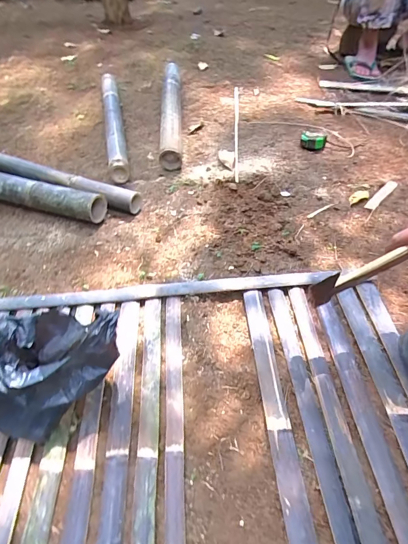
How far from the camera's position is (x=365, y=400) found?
52.9 cm

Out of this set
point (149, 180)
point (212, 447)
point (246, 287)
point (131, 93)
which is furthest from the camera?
point (131, 93)

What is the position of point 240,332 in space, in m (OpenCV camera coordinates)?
(0.067, 0.113, 0.627)

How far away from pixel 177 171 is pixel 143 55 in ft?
3.267

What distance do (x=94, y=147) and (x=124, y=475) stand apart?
97.9 cm

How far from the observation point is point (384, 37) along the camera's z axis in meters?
1.633

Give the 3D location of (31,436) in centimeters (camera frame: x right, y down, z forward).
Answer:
(-24.1, 23.1, 46.9)

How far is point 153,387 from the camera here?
0.550 meters

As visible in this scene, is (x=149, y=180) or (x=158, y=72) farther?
(x=158, y=72)

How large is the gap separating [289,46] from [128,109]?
39.04 inches

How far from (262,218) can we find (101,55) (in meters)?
1.409

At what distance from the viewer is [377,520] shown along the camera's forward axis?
438 millimetres

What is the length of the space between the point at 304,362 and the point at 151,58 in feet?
5.274

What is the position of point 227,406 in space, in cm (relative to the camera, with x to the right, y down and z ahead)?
(3.8, 21.6, 53.9)

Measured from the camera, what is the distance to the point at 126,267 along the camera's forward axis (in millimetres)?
756

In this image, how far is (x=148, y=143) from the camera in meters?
1.123

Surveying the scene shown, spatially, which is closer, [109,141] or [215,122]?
[109,141]

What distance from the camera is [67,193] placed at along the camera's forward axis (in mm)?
819

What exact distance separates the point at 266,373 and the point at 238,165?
2.165ft

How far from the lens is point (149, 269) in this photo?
748 mm

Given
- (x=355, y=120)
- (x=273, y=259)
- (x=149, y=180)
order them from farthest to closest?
(x=355, y=120) > (x=149, y=180) > (x=273, y=259)

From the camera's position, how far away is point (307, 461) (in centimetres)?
48.9

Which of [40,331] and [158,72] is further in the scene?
[158,72]
